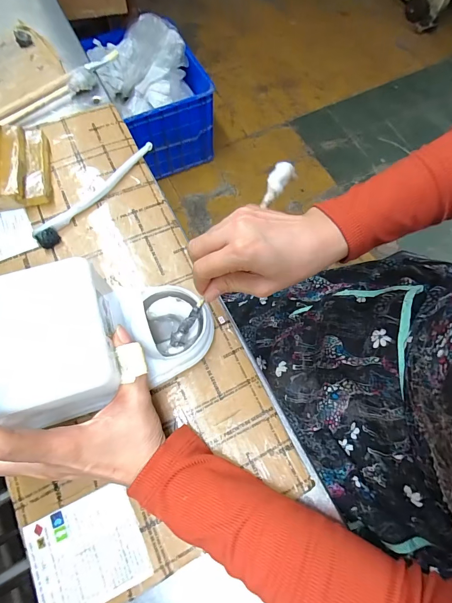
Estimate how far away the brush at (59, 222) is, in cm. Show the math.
Opposite edges: (35, 239), (152, 149)
Actual span across the view ≈ 16.8 cm
Span in the image = √((152 − 35)² + (239 − 149)²) = 148 px
Focal length ≈ 320 px
Distance = focal length × actual span ÷ span in the image = 320 × 16.8 ÷ 148 = 36.3 cm
